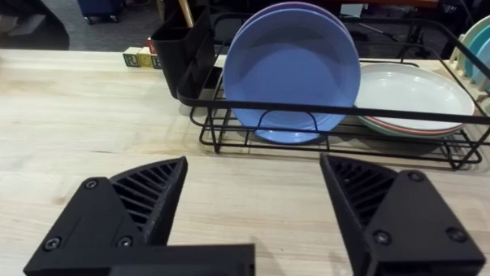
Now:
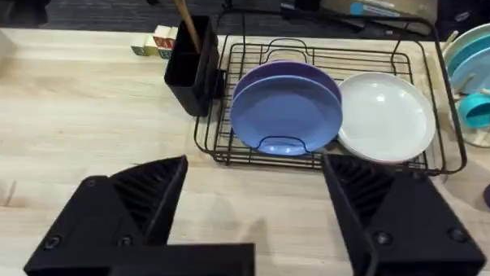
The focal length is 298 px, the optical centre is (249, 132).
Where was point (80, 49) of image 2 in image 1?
[70, 62]
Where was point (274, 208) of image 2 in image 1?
[279, 199]
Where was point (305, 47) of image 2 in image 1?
hidden
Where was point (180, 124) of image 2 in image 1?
[163, 117]
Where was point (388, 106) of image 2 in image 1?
[410, 94]
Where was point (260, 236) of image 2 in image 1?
[260, 232]
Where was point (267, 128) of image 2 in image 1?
[269, 101]
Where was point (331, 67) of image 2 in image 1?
hidden
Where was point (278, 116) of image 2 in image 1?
[281, 82]
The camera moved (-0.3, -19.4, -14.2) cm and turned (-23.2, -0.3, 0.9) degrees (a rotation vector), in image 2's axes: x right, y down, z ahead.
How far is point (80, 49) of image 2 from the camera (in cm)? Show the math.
In image 1: (70, 62)
Lens distortion: small
With the camera's turn undone = (70, 62) rotated by (23.2, 0.3, -0.9) degrees = (33, -83)
Parallax in y = -83 - 49 = -132 px
Pixels from centre = -83 - 132 = -215 px
Depth = (focal length * move down - pixels from centre * move ahead) / parallax = (298 * (-19.4) - (-215) * (-14.2)) / (-132) = (-5781.2 - 3053) / (-132) = -8834.2 / (-132) = 66.9 cm
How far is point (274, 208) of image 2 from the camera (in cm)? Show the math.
In image 1: (279, 199)
Lens distortion: small
With the camera's turn undone = (279, 199) rotated by (23.2, 0.3, -0.9) degrees = (280, 76)
Parallax in y = 76 - 208 = -132 px
Pixels from centre = 76 - 132 = -56 px
Depth = (focal length * move down - pixels from centre * move ahead) / parallax = (298 * (-19.4) - (-56) * (-14.2)) / (-132) = (-5781.2 - 795.2) / (-132) = -6576.4 / (-132) = 49.8 cm
